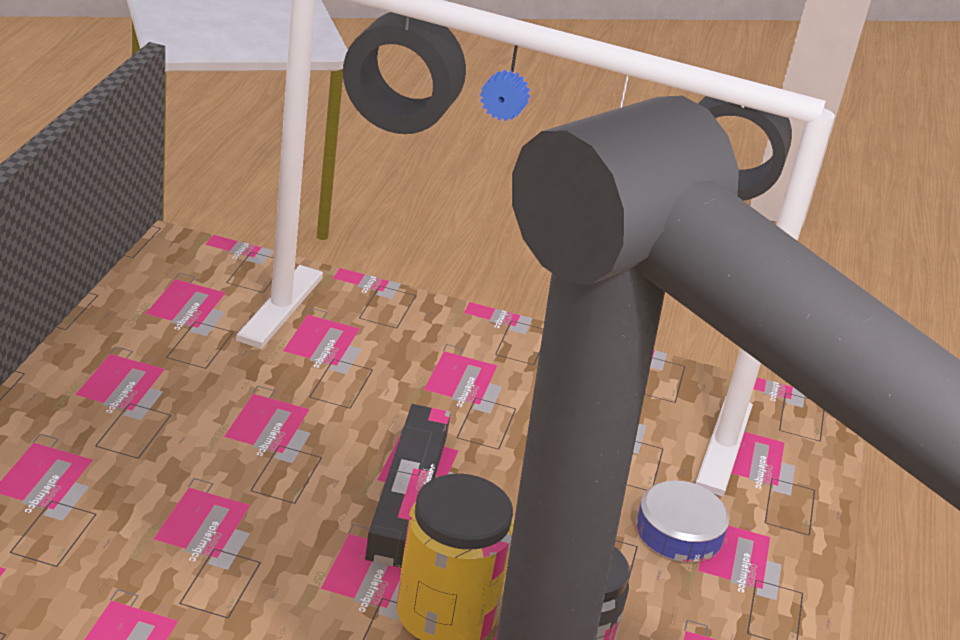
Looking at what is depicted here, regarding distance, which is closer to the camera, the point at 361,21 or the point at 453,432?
the point at 453,432

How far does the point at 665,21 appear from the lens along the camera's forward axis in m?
4.857

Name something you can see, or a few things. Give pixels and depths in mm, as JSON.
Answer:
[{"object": "jar", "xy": [455, 558], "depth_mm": 1207}, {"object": "can", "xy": [682, 521], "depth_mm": 1397}]

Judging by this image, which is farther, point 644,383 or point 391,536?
point 391,536

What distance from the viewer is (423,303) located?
5.596 ft

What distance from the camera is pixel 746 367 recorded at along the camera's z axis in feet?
4.869

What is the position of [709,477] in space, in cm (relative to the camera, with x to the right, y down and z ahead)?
(23.1, 15.8, 149.4)

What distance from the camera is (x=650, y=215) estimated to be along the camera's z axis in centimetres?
82.3

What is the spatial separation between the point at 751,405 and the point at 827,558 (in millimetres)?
226

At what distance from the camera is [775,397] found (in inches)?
64.82

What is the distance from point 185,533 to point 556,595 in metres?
0.472

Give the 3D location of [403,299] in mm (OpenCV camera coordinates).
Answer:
(-88, -24, 1707)

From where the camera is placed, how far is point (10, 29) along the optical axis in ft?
13.601

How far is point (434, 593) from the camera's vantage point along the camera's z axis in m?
1.234

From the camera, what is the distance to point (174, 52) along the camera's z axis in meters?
3.111

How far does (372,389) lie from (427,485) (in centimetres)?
32.7

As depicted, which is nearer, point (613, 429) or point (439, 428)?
point (613, 429)

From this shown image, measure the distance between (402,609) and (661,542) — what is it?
26.8 cm
